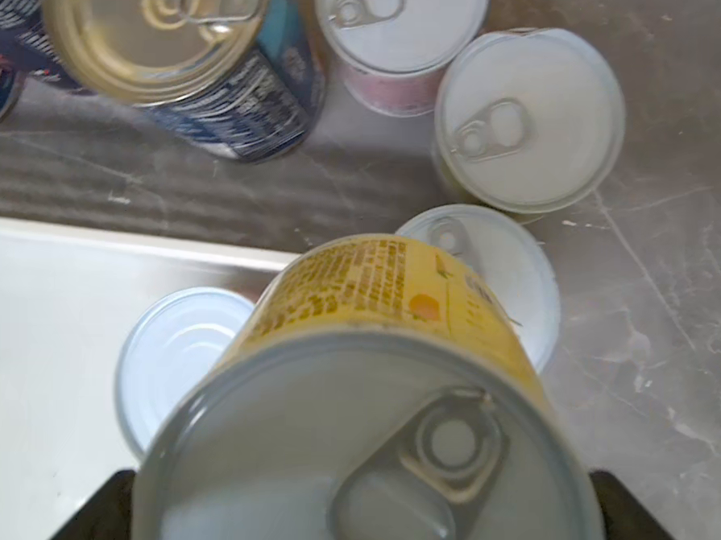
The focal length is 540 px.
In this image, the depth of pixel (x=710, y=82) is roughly 27.5 cm.
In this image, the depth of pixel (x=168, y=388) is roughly 23.5 cm.
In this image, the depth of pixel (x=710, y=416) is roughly 27.6 cm.
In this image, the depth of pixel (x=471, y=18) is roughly 22.4 cm.
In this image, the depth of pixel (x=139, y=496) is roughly 9.6 cm.
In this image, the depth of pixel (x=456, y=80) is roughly 22.6 cm.
